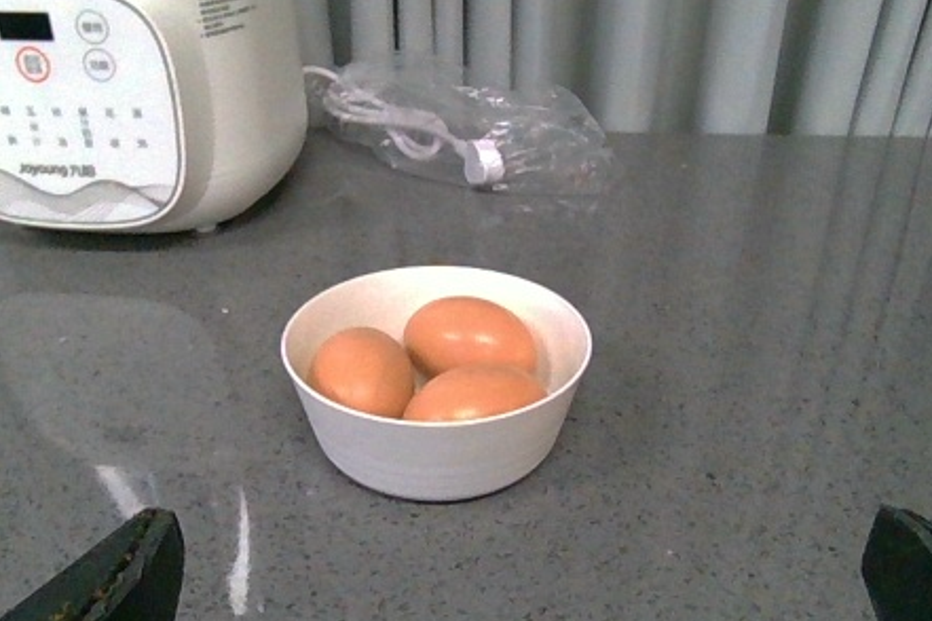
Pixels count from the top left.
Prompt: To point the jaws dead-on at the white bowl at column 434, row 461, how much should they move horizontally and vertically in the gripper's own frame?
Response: Left 10 mm; down 110 mm.

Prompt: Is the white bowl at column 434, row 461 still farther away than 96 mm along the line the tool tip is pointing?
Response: Yep.

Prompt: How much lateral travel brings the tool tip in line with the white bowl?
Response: Left 10 mm.

